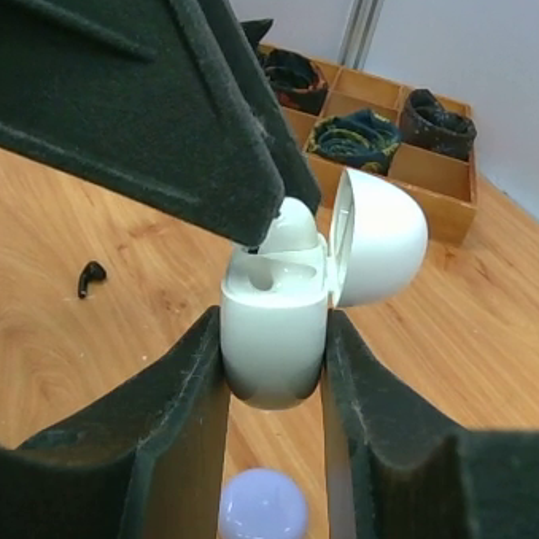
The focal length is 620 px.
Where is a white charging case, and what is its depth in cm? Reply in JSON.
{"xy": [279, 290], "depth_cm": 11.2}
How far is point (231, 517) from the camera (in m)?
0.317
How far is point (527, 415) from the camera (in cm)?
45.2
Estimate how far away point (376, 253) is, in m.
0.110
